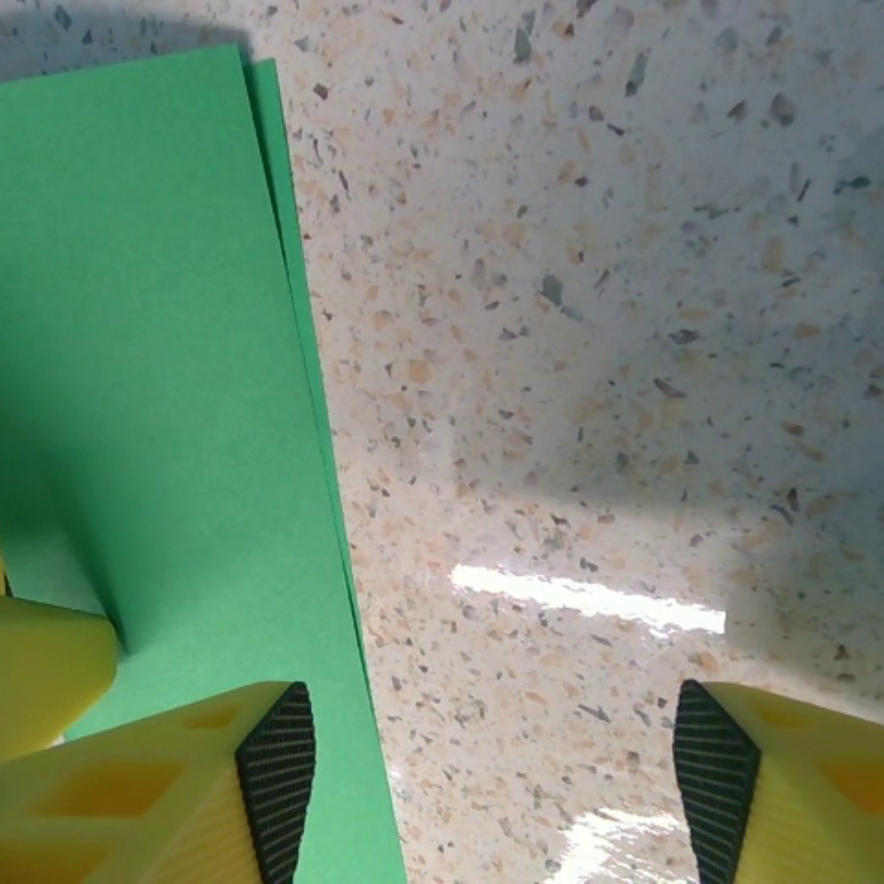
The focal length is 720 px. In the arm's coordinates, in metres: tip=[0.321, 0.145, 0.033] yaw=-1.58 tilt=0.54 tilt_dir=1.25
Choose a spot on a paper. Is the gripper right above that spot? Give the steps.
Paper: at (118, 323)
Spot straight below the gripper: (575, 622)
Offset right in the image ≈ -0.092 m
Offset up in the image ≈ 0.043 m
Image right, in the arm's axes = (cos(yaw), sin(yaw)) = (cos(-1.58), sin(-1.58)) = (-0.009, -1.000)
Image up, in the arm's axes = (-sin(yaw), cos(yaw)) = (1.000, -0.009)
Move = offset right × image right + offset up × image up = -0.092 × (-0.009, -1.000) + 0.043 × (1.000, -0.009) = (0.044, 0.092) m
Target = tip + move = (0.321, 0.145) + (0.044, 0.092) = (0.365, 0.237) m
Distance to move = √(0.044² + 0.092²) = 0.102 m
Lined up (within 0.02 m)? 0.102 ≥ 0.02, so no
